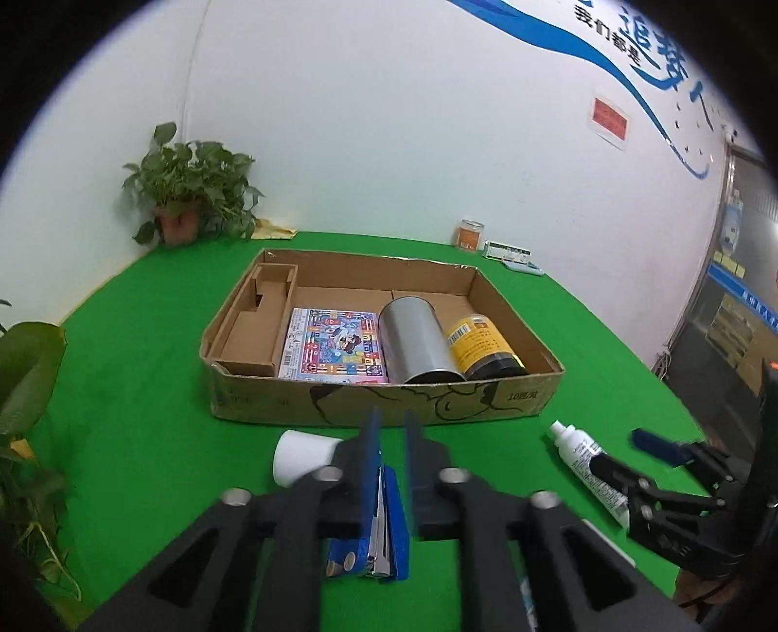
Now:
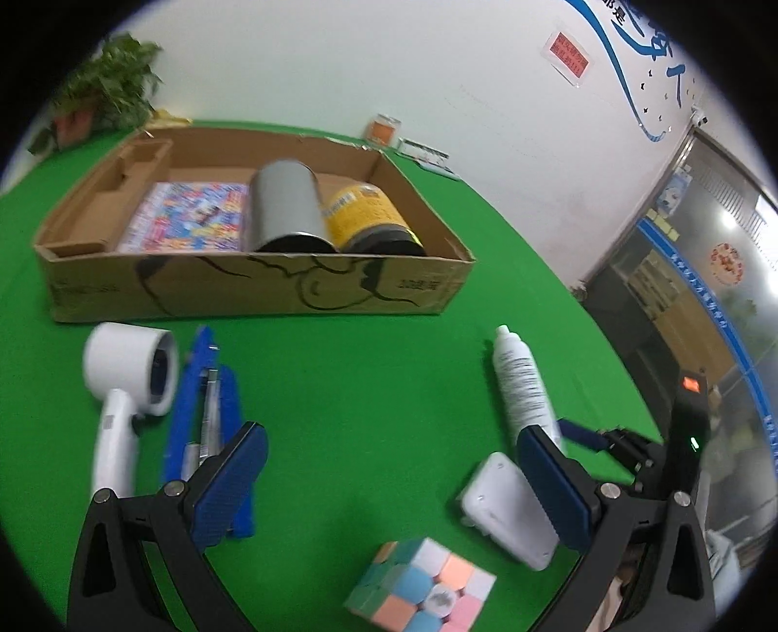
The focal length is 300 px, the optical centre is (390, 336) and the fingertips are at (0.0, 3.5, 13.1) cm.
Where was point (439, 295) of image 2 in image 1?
[538, 401]
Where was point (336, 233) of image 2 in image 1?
[458, 360]
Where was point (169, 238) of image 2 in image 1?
[323, 363]
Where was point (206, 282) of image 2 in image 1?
[366, 404]
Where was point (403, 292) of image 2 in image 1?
[511, 402]
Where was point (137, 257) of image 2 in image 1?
[312, 384]
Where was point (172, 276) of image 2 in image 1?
[340, 399]
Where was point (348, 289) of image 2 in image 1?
[471, 404]
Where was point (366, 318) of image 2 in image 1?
[484, 424]
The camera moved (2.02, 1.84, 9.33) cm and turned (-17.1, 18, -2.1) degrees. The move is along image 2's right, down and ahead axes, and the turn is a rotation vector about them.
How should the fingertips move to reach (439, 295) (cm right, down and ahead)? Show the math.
In image 1: (538, 401)
Lens distortion: too large to triangulate
Depth by eye ≈ 31.5 cm
Right of the camera ≈ 5.3 cm
Down from the camera ≈ -4.4 cm
Offset = (right, down, depth) - fingertips = (5.3, -4.4, 31.5) - (0.0, 3.5, 13.1) = (5.3, -7.9, 18.4) cm
Between the fingers? no
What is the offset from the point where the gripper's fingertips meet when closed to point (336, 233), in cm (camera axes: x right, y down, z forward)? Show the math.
In image 1: (458, 360)
Lens distortion: too large to triangulate
Depth by eye ≈ 26.4 cm
Right of the camera ≈ -5.0 cm
Down from the camera ≈ -9.6 cm
Offset = (right, down, depth) - fingertips = (-5.0, -9.6, 26.4) - (0.0, 3.5, 13.1) = (-5.0, -13.1, 13.3) cm
Between the fingers? no
